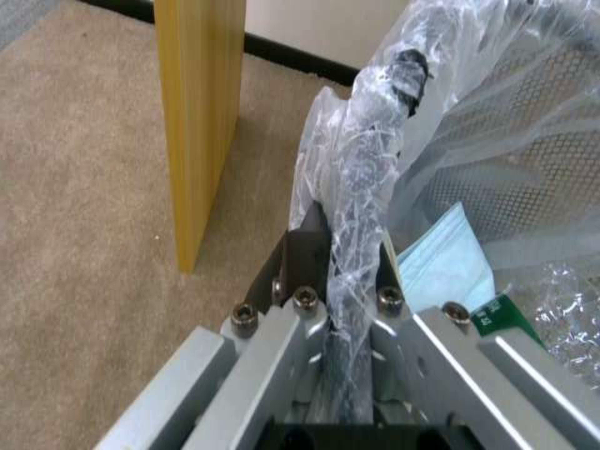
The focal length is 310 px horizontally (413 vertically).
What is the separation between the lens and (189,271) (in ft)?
1.723

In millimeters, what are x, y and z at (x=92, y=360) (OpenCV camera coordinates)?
(-293, 144, 426)

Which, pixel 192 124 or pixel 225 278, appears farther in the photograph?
pixel 225 278

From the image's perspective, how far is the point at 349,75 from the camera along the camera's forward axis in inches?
36.85

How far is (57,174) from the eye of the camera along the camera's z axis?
56.8 centimetres

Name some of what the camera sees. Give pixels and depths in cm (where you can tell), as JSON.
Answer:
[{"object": "whitish bag liner", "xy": [350, 187]}, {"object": "pale-blue mask", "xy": [447, 266], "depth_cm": 20.6}]

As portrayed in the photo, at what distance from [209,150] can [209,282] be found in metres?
0.169

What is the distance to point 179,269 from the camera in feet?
1.715

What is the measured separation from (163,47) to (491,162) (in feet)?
0.967

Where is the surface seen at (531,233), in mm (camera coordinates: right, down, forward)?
(153, 5, 201)

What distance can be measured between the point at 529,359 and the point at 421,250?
0.135 meters

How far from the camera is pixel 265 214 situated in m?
0.634

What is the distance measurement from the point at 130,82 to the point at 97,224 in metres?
0.340

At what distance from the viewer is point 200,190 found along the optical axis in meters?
0.481

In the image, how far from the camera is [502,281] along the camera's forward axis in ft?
0.709

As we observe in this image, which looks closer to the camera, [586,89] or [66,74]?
[586,89]

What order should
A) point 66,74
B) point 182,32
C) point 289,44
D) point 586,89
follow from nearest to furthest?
point 586,89, point 182,32, point 66,74, point 289,44

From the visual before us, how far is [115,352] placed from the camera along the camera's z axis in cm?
43.8
